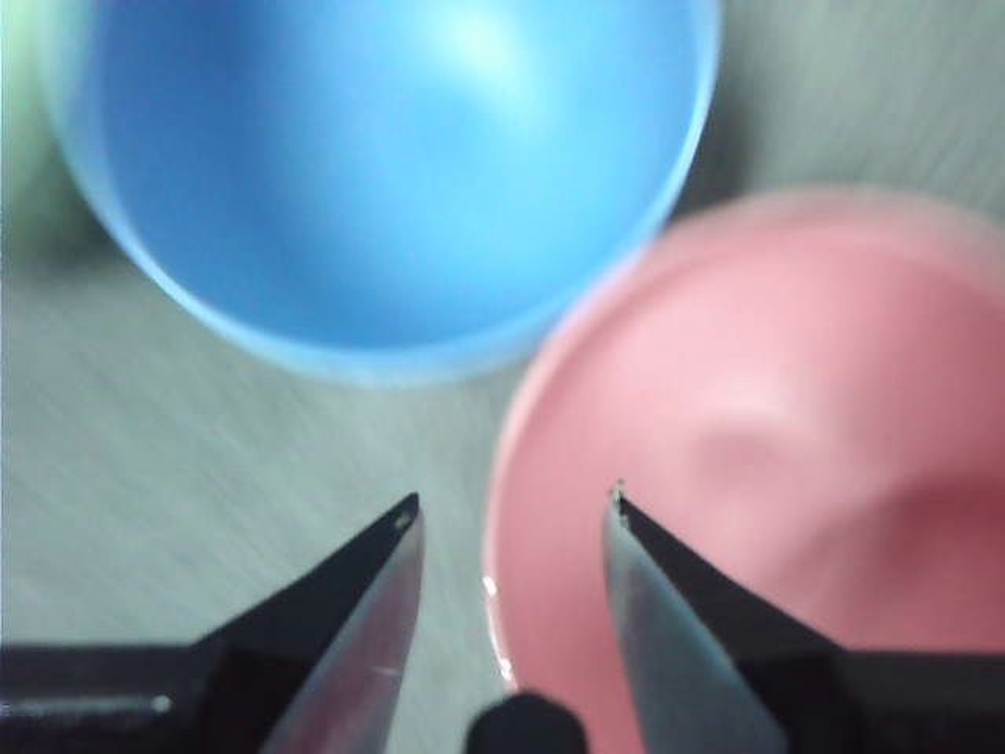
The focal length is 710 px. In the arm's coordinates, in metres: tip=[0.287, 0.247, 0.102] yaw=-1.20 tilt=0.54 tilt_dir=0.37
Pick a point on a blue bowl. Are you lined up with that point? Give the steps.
Blue bowl: pixel (379, 189)
Where the gripper would land: (513, 508)
Offset right in the picture ≈ -0.044 m
Offset up in the picture ≈ 0.099 m
Picture right, in the arm's axes = (cos(yaw), sin(yaw)) = (cos(-1.20), sin(-1.20)) = (0.362, -0.932)
Picture up, in the arm's axes = (-sin(yaw), cos(yaw)) = (0.932, 0.362)
Move = offset right * picture right + offset up * picture up = -0.044 * (0.362, -0.932) + 0.099 * (0.932, 0.362) = (0.076, 0.077) m
Target = tip + move = (0.287, 0.247) + (0.076, 0.077) = (0.363, 0.324) m
Distance to move = sqrt(0.076^2 + 0.077^2) = 0.108 m
Lined up (within 0.02 m)? 0.108 >= 0.02, so no
